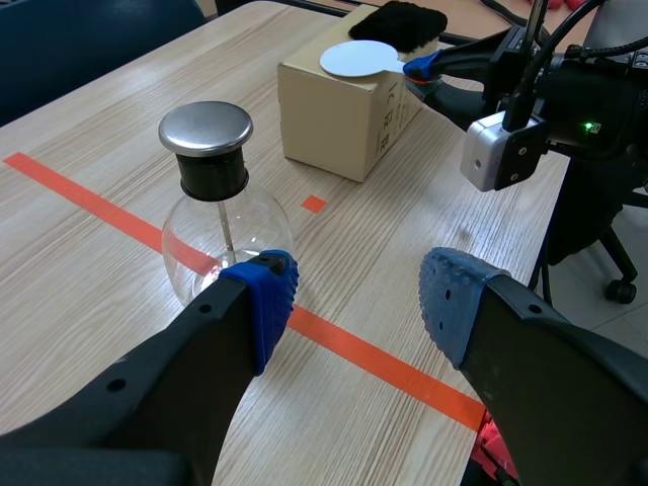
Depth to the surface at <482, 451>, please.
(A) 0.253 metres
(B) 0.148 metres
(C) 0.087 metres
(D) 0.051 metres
A
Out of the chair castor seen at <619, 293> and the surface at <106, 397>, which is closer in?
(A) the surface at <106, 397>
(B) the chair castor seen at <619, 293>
A
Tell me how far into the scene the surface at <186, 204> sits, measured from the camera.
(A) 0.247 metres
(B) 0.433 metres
A
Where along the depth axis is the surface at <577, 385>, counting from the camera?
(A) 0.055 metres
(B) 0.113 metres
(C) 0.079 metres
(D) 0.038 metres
C
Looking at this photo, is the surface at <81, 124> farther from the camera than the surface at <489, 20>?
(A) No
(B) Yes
A
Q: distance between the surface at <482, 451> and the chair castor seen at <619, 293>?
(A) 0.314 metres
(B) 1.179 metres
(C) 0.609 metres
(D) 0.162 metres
B
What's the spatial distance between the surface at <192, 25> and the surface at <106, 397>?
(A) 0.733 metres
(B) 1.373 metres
A
